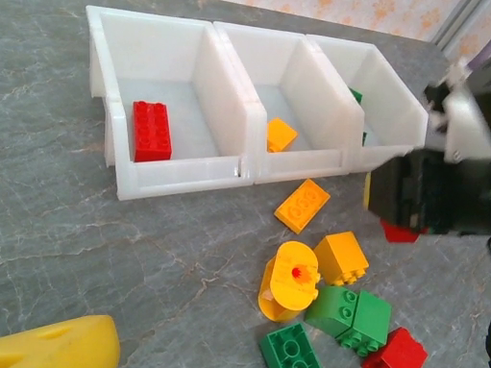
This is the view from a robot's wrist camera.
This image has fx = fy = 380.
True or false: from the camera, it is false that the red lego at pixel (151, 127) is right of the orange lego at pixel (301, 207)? True.
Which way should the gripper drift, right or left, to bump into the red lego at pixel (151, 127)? Left.
